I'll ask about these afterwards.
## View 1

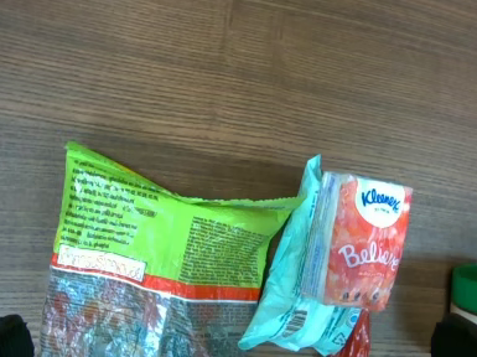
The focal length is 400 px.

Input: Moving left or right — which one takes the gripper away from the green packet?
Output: right
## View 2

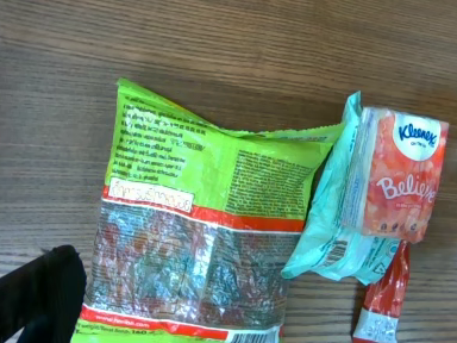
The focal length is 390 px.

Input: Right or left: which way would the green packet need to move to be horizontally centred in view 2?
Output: left
